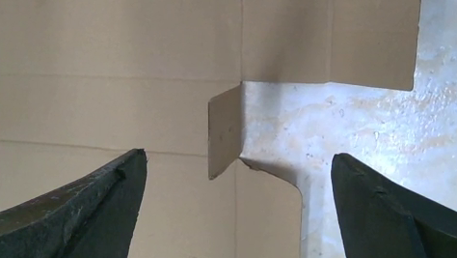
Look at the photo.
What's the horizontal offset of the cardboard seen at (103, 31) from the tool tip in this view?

10.6 cm to the left

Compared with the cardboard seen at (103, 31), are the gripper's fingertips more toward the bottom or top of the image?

bottom

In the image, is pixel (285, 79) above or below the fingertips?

above

